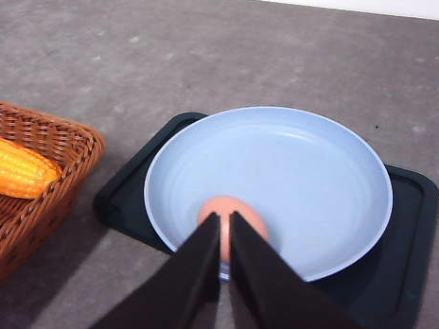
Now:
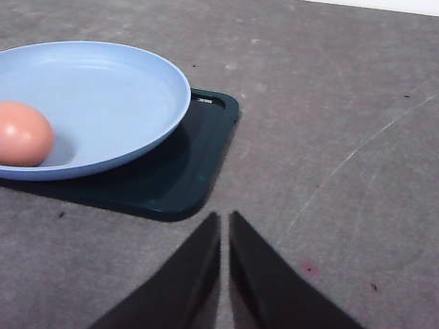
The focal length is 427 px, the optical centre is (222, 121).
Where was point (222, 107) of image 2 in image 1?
[421, 193]
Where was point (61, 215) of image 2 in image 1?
hidden
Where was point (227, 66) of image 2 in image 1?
[415, 129]
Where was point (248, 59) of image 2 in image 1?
[438, 118]
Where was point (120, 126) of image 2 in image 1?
[315, 212]
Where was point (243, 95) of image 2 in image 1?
out of view
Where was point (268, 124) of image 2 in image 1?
out of view
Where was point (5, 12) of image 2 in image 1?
[185, 55]
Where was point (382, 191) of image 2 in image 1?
out of view
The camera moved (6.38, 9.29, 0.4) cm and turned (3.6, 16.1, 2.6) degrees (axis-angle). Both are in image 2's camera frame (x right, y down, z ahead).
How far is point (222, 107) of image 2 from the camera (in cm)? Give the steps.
In image 1: (421, 193)
Lens distortion: small
Without the rotation = (421, 193) rotated by (-3.6, -16.1, -2.6) degrees = (293, 208)
Disparity in y = 208 − 107 = 101 px
Pixels from centre = 208 − 121 = 87 px
Depth = (focal length × move down − pixels from centre × move ahead) / disparity = (427 × 9.29 − 87 × 0.4) / 101 = (3966.83 − 34.8) / 101 = 3932.03 / 101 = 38.9 cm
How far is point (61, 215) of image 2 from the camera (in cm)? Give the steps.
In image 1: hidden, so can't triangulate
Depth by eye ≈ 27.9 cm
